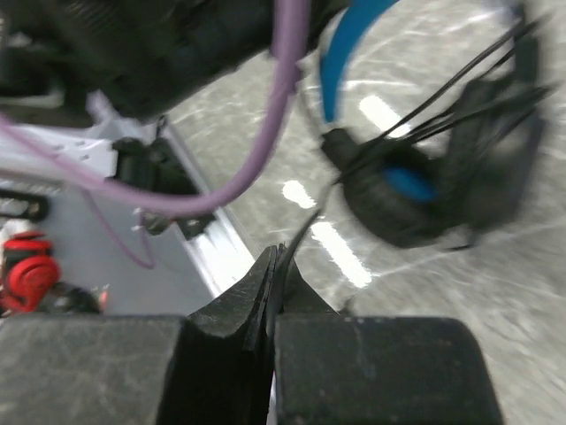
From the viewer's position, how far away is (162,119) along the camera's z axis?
65.4 cm

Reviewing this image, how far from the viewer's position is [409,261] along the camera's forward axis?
41.7 cm

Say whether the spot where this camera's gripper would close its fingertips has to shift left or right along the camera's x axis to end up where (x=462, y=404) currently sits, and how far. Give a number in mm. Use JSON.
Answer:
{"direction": "right", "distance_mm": 20}

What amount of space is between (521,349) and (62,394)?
43.4cm

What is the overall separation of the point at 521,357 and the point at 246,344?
1.352ft

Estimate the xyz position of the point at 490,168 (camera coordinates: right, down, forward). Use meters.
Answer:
(0.122, -0.025, 0.209)

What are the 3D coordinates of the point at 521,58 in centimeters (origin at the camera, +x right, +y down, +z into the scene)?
(13.3, -8.7, 19.7)

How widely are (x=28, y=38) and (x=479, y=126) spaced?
24.1 centimetres

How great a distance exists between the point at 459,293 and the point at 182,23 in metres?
0.375

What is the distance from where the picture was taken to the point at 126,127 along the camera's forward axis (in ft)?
2.272

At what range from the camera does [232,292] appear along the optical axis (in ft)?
0.304

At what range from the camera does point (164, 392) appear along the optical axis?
1.19 inches

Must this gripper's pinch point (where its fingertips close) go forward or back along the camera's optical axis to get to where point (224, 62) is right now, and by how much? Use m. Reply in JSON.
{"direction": "forward", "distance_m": 0.060}

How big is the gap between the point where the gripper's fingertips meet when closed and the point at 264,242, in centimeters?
36.8

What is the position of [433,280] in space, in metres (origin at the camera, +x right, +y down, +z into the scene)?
(0.167, 0.081, 0.402)

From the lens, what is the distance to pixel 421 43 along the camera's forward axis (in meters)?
0.445

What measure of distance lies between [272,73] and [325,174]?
19.4 centimetres

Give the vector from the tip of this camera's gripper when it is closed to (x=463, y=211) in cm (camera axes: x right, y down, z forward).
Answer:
(12.2, -1.8, 8.1)

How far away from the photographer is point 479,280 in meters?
0.380

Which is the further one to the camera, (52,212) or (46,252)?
(52,212)

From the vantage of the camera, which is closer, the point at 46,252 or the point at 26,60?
the point at 26,60

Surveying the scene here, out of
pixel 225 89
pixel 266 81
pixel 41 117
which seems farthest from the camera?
pixel 225 89

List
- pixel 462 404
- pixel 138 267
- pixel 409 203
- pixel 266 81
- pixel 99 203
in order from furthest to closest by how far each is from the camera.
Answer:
pixel 99 203
pixel 138 267
pixel 266 81
pixel 409 203
pixel 462 404

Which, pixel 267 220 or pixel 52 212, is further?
pixel 52 212

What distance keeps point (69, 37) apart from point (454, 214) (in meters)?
0.238

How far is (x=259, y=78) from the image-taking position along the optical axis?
0.560m

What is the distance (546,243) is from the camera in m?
0.357
